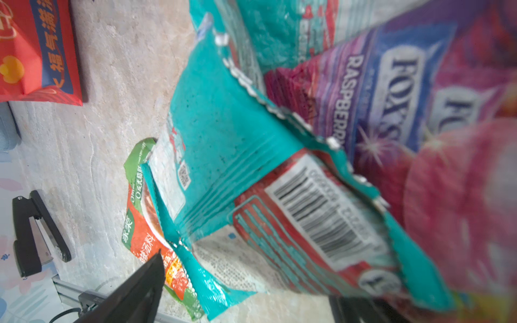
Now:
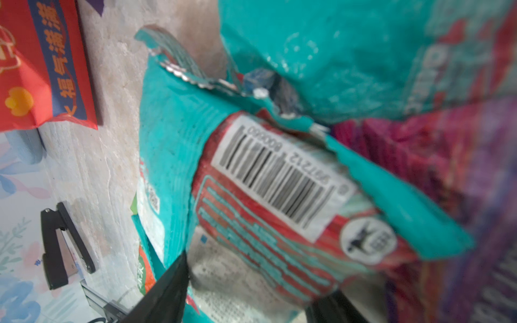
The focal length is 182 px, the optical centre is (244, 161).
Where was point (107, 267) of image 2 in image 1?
[84, 251]
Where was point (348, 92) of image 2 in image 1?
[267, 50]
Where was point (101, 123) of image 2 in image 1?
[86, 101]
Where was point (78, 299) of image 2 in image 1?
[49, 296]
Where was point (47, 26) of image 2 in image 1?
[41, 6]
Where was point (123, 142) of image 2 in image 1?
[107, 116]
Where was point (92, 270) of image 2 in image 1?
[68, 259]
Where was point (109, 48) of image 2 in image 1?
[99, 30]
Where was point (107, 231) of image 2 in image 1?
[86, 210]
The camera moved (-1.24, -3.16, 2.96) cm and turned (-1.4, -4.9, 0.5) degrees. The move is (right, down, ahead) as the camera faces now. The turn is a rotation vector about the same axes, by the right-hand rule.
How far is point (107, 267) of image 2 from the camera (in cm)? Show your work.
Same point in image 1: (84, 251)
Lens distortion: small, but non-square pixels can throw off triangulation
Depth by eye ≈ 31.9 cm
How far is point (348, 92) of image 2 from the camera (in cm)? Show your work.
Same point in image 1: (267, 50)
Lens distortion: small, but non-square pixels can throw off triangulation
Depth by eye ≈ 5.1 cm
